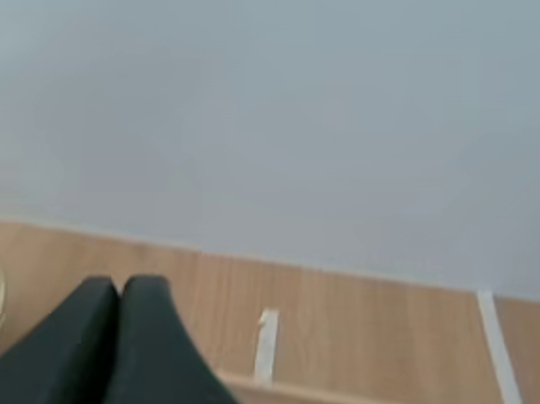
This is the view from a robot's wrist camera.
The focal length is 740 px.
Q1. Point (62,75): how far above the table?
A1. 14.3cm

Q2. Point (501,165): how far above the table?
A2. 11.5cm

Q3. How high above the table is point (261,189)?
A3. 6.7cm

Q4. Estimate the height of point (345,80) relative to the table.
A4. 16.7cm

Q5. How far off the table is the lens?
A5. 37.4cm

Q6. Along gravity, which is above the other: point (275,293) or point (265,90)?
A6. point (265,90)

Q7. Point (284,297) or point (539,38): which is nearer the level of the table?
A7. point (284,297)

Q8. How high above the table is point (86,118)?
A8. 10.9cm

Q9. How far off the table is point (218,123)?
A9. 12.0cm

